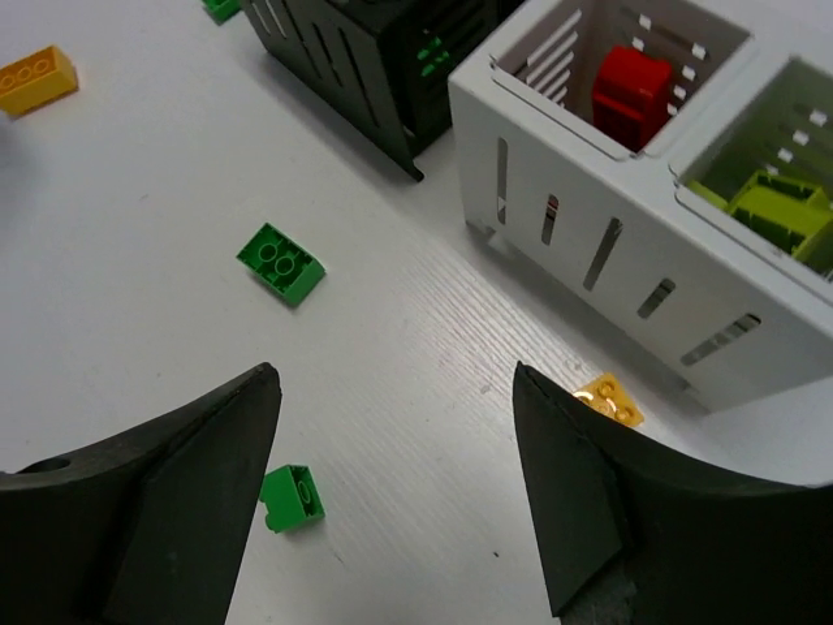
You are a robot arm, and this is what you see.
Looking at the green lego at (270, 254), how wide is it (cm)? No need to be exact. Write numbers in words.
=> three centimetres
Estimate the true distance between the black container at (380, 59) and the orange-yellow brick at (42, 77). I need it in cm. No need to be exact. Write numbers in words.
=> thirty-four centimetres
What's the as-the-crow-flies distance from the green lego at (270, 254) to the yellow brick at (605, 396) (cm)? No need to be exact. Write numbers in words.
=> twenty-three centimetres
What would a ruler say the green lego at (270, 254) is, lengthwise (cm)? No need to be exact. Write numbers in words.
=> five centimetres
